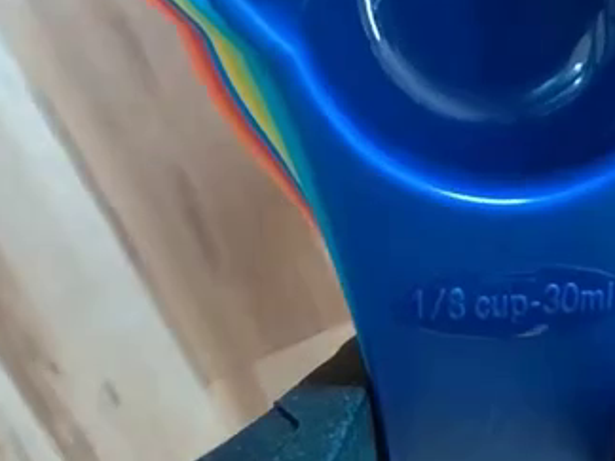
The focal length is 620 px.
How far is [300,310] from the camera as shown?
154mm

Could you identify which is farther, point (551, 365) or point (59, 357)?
point (59, 357)

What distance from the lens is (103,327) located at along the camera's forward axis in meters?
0.17

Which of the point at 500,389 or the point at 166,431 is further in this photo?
the point at 166,431

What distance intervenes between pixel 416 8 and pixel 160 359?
11.9cm

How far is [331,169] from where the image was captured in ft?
0.23

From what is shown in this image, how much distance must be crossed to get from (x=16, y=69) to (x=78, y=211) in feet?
0.11

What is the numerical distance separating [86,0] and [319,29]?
0.318 feet

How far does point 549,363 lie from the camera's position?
0.243ft

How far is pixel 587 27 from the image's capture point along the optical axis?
70mm

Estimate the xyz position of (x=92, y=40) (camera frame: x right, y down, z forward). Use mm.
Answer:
(-47, -43, 151)

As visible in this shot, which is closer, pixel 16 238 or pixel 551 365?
pixel 551 365

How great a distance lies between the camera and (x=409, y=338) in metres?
0.07

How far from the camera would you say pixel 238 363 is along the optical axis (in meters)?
0.16

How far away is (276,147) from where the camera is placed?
0.07 m

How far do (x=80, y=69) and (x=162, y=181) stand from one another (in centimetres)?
3.0

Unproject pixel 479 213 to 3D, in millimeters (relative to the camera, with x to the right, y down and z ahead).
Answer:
(19, -2, 67)

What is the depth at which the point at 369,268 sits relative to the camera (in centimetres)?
7.3

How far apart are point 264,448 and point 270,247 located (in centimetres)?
9.0

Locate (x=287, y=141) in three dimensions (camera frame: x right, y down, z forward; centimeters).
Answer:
(-0.2, -1.0, 7.1)

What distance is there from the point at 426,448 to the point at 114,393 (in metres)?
0.11
